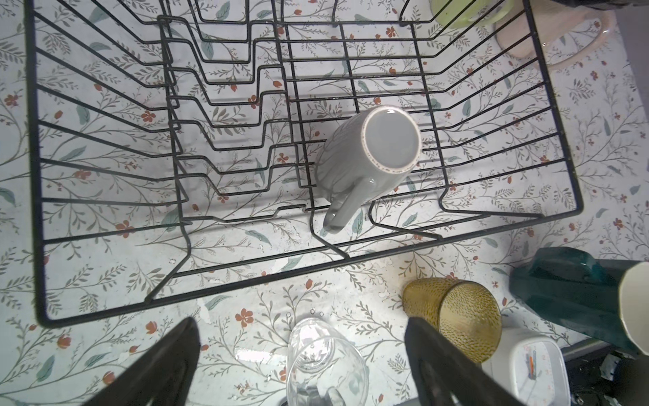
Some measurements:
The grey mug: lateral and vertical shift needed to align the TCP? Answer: Move 4.5 cm to the right and 3.7 cm up.
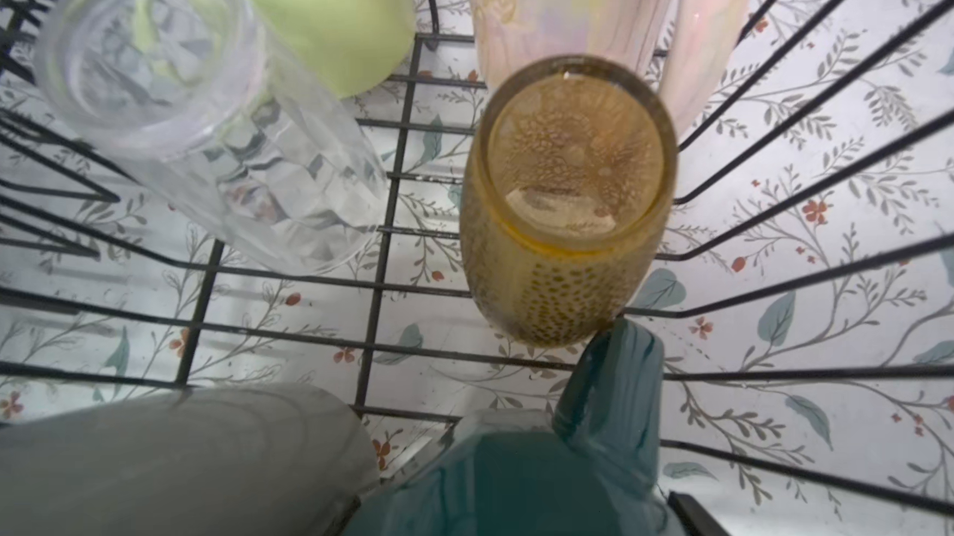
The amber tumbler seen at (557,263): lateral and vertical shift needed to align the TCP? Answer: Move 0.9 cm to the right and 5.8 cm up.
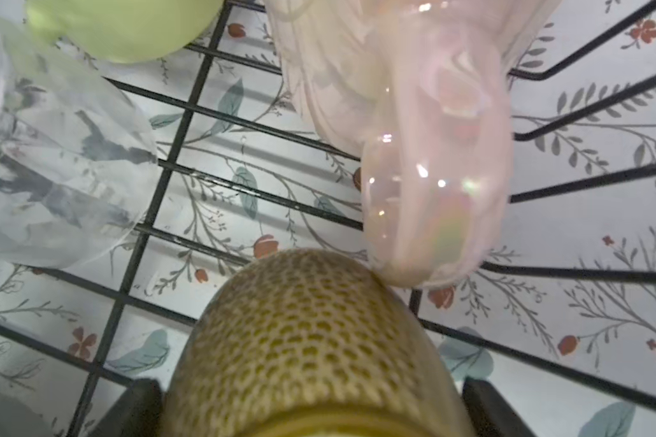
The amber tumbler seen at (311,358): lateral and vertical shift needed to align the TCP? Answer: Move 0.1 cm to the left and 3.0 cm up.
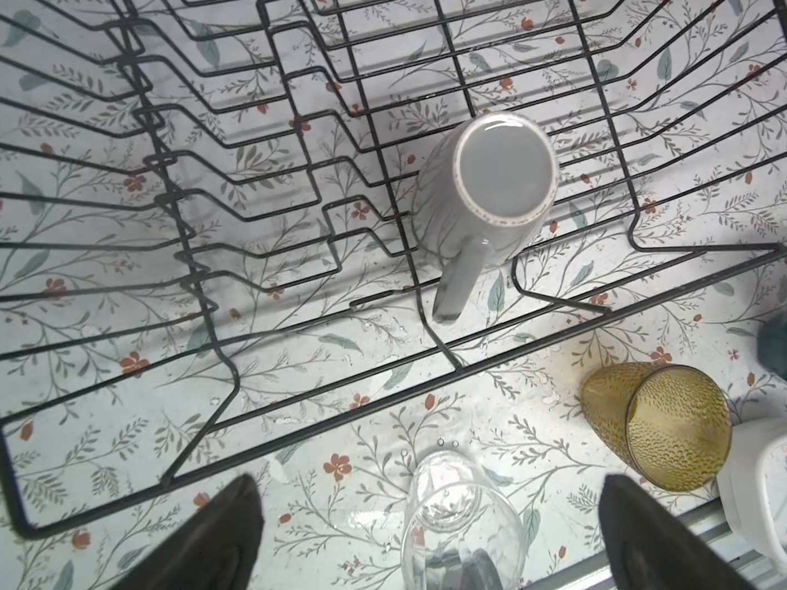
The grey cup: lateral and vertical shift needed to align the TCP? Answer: Move 2.4 cm to the right and 5.2 cm up.
